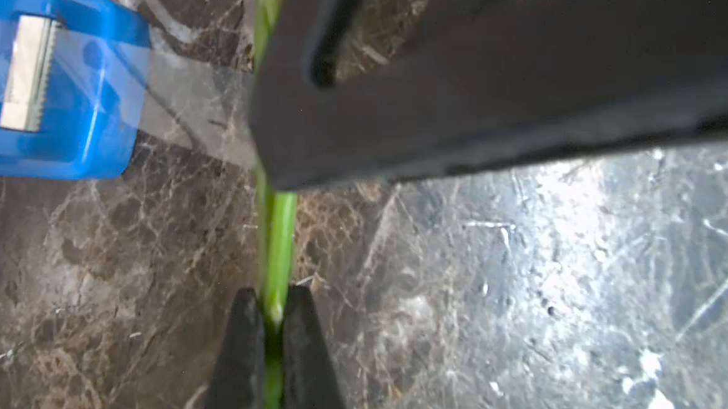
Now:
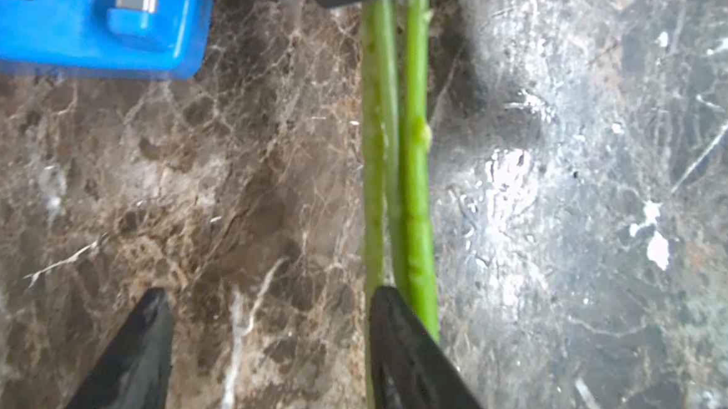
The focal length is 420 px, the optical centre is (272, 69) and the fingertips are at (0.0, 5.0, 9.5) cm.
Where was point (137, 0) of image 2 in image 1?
[19, 118]
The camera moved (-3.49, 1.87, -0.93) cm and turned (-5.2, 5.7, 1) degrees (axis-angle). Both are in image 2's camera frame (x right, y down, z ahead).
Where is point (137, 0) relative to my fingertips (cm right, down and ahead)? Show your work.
Match in image 1: (19, 118)
Lens distortion: small
With the camera's turn undone = (19, 118) rotated by (5.2, -5.7, -1) degrees = (-39, 87)
Shift in x = -39 - 137 = -176 px
Pixels from centre = -39 - 272 = -311 px
Depth = (focal length · move right - pixels from centre · move ahead) / shift = (420 · (-3.49) - (-311) · (-0.93)) / (-176) = (-1465.8 - 289.23) / (-176) = -1755.03 / (-176) = 10.0 cm
Right of the camera = (x - centre x) · depth / focal length = (137 - 272) · 10.0 / 420 = -3.2 cm
Down from the camera = (y - centre y) · depth / focal length = (0 - 69) · 10.0 / 420 = -1.6 cm
Offset = (right, down, depth) - fingertips = (-3.2, -1.6, 10.0) - (0.0, 5.0, 9.5) = (-3.2, -6.6, 0.5) cm
Between the fingers? no
